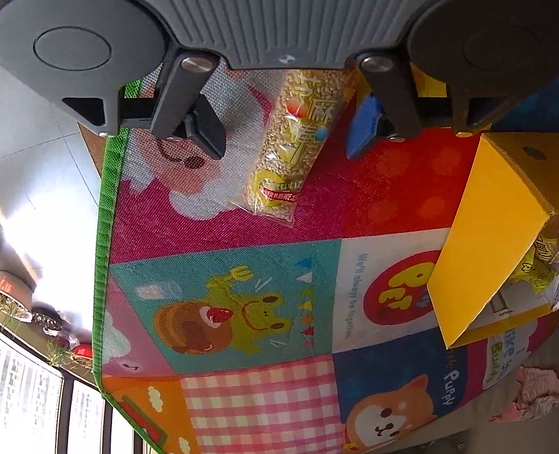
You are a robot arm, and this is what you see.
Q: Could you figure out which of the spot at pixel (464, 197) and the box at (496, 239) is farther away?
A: spot at pixel (464, 197)
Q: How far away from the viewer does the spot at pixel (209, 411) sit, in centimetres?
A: 34.9
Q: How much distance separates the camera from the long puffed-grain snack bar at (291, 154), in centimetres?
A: 13.7
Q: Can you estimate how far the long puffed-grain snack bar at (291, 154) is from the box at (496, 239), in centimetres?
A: 14.6
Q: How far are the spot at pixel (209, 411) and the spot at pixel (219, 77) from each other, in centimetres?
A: 39.0
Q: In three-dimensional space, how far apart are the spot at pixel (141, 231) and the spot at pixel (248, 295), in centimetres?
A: 11.8
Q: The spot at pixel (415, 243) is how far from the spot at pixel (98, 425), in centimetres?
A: 319.4
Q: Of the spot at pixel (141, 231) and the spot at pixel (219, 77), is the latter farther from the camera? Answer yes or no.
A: no
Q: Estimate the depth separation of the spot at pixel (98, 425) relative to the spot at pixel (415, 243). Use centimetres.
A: 181.0
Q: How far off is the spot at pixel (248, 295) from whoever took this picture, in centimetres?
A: 28.2
